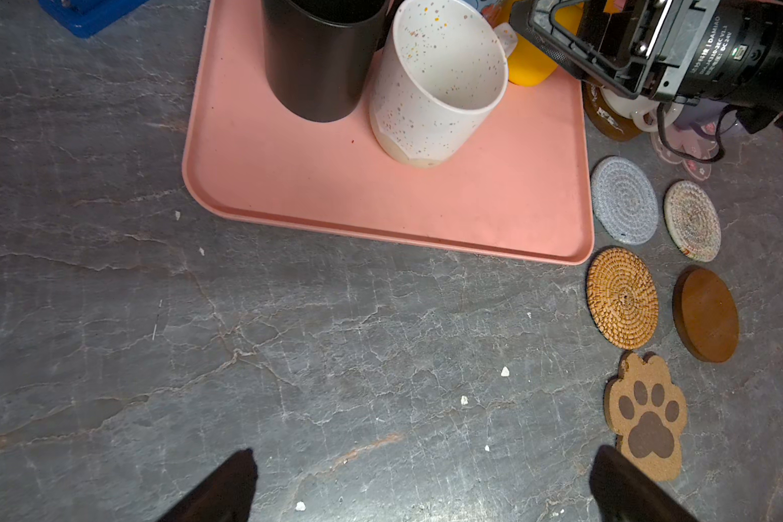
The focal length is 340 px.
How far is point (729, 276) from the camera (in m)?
0.474
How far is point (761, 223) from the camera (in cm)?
52.9
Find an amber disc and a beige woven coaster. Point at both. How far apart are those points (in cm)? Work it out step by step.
Amber disc: pixel (705, 314), depth: about 42.4 cm
Beige woven coaster: pixel (692, 220), depth: about 45.6 cm
Difference across the image: about 11.4 cm
Depth difference = 45.6 - 42.4 = 3.2 cm
Total distance = sqrt(difference across the image^2 + depth difference^2) = sqrt(11.4^2 + 3.2^2) = 11.8 cm
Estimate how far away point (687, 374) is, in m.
0.409
